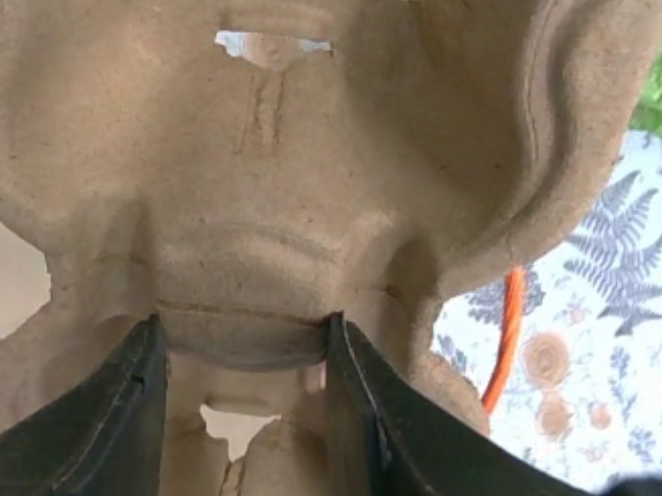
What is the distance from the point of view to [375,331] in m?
0.15

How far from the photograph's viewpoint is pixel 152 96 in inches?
5.71

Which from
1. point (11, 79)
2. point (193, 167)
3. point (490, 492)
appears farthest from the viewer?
point (193, 167)

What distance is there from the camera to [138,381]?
10.9 centimetres

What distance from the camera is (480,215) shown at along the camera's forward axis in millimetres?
129

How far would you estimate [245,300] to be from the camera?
13.8 cm

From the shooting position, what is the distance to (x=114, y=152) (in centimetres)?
13.8

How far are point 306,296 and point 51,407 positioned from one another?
2.05 inches

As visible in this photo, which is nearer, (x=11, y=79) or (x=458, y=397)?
(x=11, y=79)

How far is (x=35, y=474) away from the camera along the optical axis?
76 millimetres

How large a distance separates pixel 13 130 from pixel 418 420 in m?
0.08

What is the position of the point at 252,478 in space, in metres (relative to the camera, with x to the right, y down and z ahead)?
(-0.016, 0.047, 0.161)

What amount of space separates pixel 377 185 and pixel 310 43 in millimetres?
34

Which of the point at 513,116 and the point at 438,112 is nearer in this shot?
the point at 513,116

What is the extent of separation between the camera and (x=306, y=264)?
0.444 feet

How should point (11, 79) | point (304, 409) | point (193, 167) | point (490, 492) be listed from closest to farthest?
point (490, 492)
point (11, 79)
point (193, 167)
point (304, 409)

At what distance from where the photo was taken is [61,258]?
13.4 centimetres

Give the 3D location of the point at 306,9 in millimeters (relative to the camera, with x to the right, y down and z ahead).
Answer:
(-5, -46, 152)

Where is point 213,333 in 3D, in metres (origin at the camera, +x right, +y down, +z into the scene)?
(-0.021, 0.015, 0.142)

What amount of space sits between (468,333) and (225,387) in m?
0.42

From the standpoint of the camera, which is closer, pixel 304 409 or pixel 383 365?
pixel 383 365

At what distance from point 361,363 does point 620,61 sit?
0.180 ft

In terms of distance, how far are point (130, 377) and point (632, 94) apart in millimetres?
79
